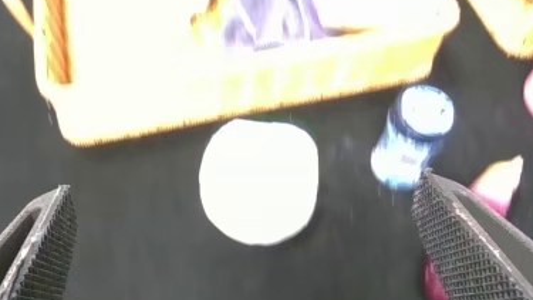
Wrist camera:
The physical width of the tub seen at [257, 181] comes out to 104 mm.
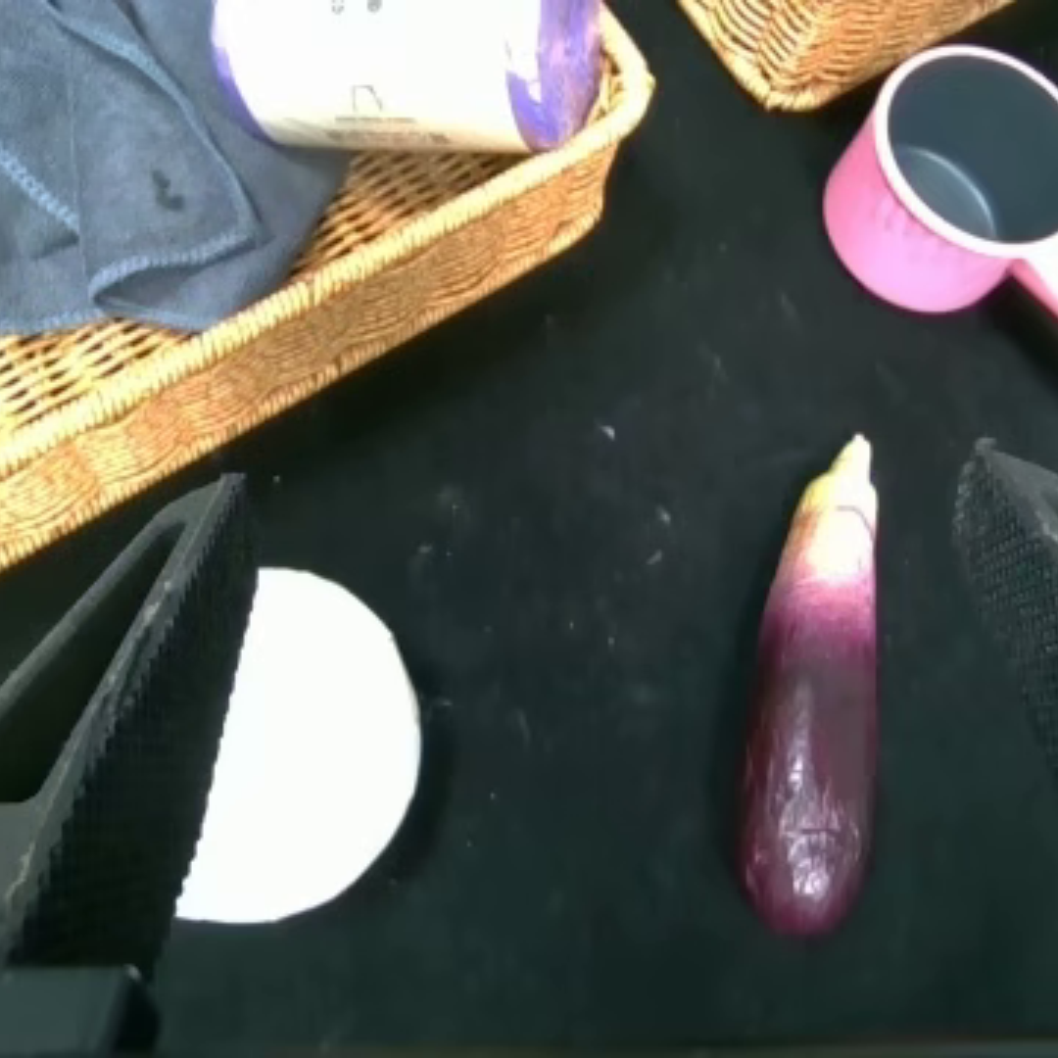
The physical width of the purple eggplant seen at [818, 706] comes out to 36 mm.
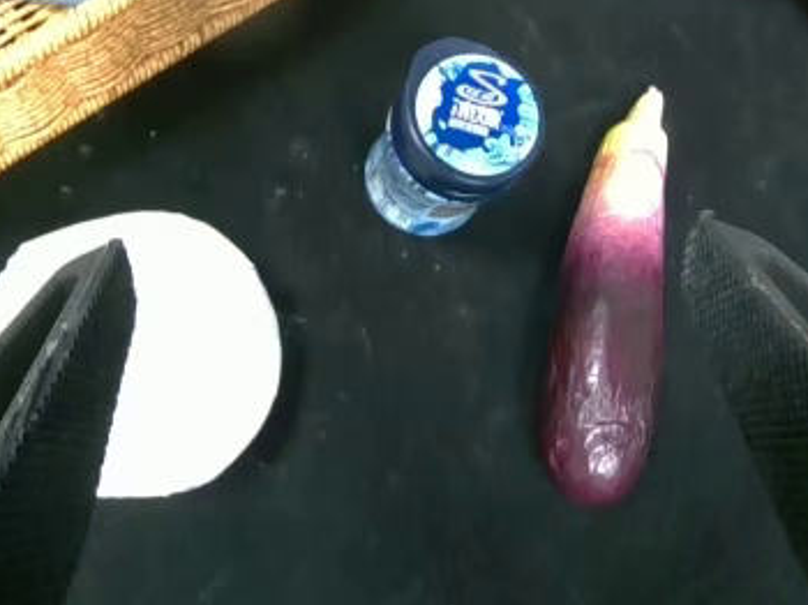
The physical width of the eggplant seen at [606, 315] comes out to 36 mm.
